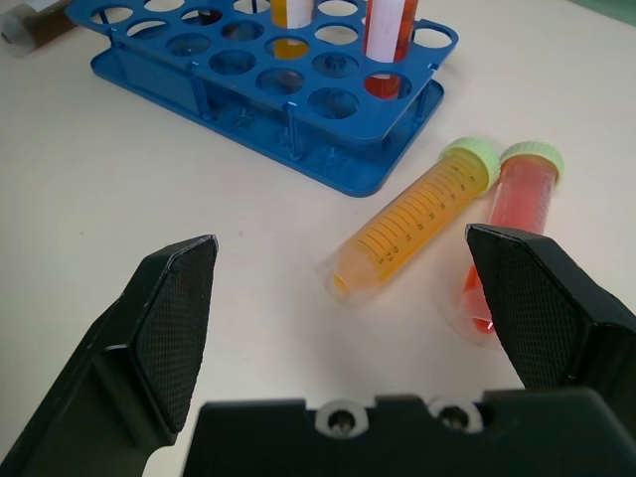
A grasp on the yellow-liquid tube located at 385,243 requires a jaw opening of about 0.029 m.
